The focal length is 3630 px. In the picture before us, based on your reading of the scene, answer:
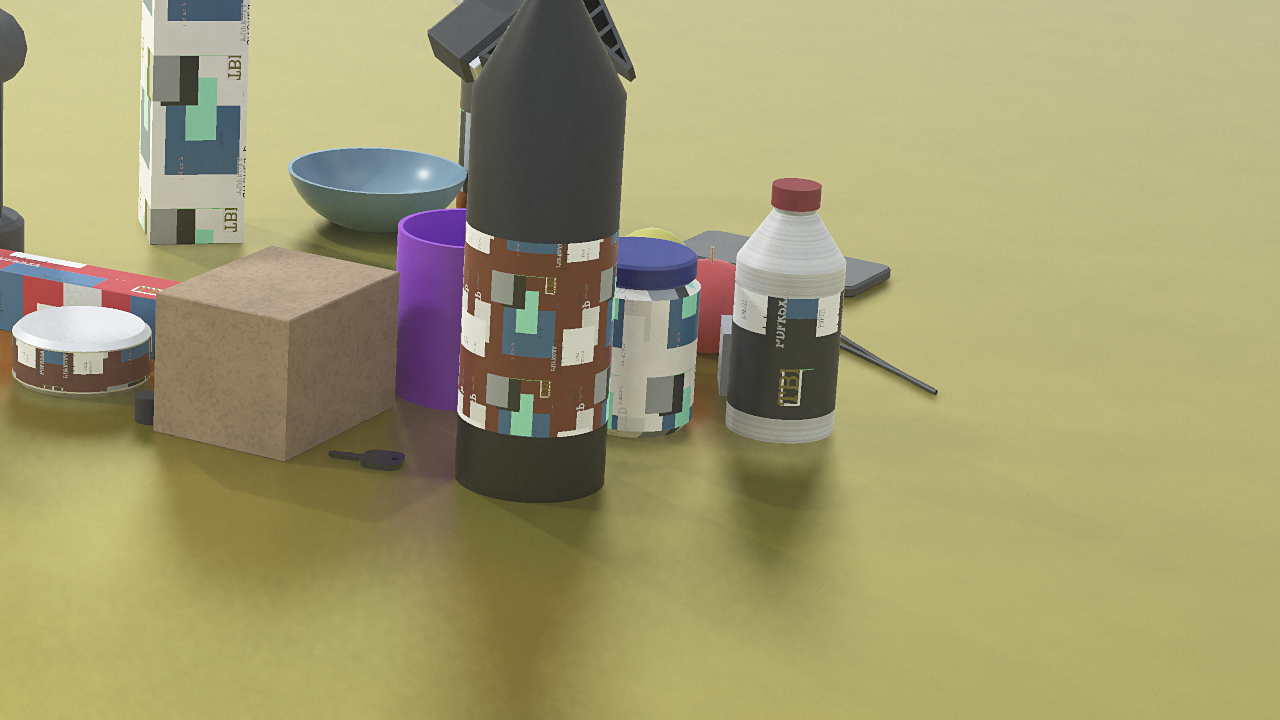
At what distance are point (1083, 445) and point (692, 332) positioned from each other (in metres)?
0.255

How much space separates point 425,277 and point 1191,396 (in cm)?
51.1

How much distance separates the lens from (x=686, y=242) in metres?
2.593

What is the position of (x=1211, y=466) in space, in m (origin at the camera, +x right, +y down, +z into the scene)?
(0.349, 0.065, 2.216)

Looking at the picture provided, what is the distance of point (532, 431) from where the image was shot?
2.071 meters

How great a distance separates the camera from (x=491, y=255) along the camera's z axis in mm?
2049

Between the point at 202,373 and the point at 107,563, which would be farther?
the point at 202,373

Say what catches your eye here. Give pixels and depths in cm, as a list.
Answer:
- can (81, 351): 220.1 cm
- jar (653, 338): 218.0 cm

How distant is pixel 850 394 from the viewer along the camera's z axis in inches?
90.92

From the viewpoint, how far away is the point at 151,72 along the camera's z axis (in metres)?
2.507

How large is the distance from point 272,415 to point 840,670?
423mm

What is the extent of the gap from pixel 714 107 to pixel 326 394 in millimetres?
929

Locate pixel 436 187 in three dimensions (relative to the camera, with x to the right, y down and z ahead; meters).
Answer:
(-0.149, -0.126, 2.653)

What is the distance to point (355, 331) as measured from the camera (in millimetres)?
2171

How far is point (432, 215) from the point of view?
2.275 m

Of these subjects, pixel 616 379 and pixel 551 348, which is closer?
pixel 551 348

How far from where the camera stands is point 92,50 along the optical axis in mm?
3083

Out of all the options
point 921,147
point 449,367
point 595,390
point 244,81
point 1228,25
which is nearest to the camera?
point 595,390
